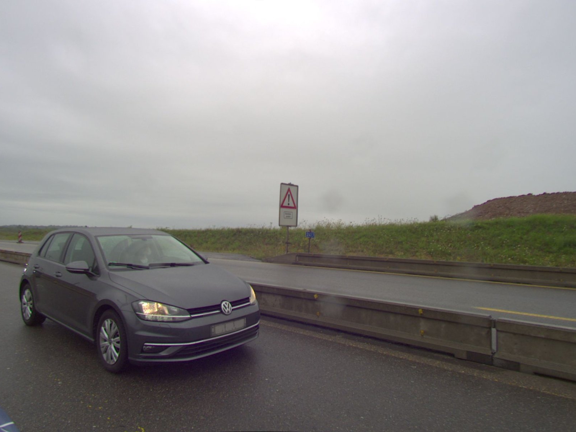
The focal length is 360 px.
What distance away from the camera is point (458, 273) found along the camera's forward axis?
36.3 feet

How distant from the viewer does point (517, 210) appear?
2726 centimetres

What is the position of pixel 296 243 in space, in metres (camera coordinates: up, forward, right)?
(-1.86, 25.00, 0.52)

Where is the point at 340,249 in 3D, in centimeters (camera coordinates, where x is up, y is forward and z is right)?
(-192, 2169, 312)

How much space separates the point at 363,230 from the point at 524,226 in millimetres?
8512

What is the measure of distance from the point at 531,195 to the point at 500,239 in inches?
600

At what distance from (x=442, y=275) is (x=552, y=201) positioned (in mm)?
21567

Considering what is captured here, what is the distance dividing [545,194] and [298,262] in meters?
23.9

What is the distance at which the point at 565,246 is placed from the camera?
15.5 m

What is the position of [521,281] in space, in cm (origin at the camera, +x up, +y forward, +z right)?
(-170, 1010, 621)

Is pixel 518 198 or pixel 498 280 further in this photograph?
pixel 518 198

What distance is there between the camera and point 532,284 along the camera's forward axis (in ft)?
31.8

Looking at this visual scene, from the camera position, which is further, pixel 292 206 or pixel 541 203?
pixel 541 203

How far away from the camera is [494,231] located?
18.1 m

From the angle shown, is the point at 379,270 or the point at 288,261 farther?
the point at 288,261

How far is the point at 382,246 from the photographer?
67.1ft

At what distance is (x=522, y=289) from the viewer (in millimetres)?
9799

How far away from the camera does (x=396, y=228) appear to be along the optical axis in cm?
2226

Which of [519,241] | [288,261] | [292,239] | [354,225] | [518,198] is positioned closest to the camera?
[288,261]

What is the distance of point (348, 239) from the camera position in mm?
22853

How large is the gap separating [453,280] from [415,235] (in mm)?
9889

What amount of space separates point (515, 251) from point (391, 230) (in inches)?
272

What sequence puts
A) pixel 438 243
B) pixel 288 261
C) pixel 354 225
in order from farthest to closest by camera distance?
1. pixel 354 225
2. pixel 438 243
3. pixel 288 261
